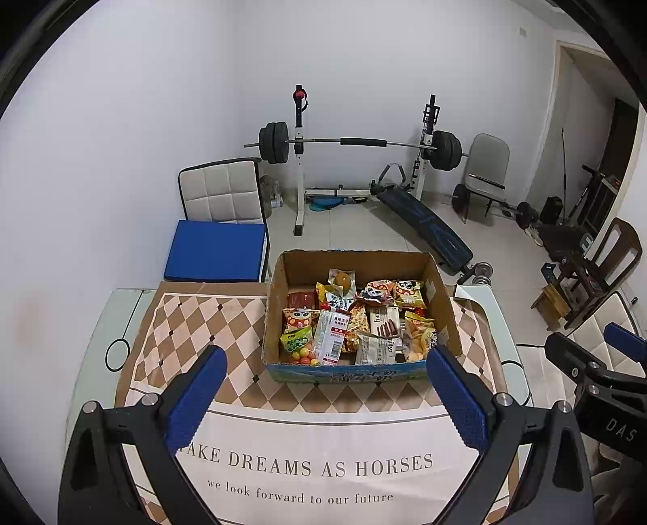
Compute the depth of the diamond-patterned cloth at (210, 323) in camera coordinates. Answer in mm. Roughly 510 mm.
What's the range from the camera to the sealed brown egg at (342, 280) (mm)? 523 mm, roughly.
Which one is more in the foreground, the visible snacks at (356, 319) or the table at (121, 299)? The visible snacks is in front.
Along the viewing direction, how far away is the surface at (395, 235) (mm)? 1852 mm.
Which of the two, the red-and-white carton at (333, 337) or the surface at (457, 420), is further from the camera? The red-and-white carton at (333, 337), by depth.
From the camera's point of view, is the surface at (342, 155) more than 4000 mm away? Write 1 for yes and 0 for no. 0
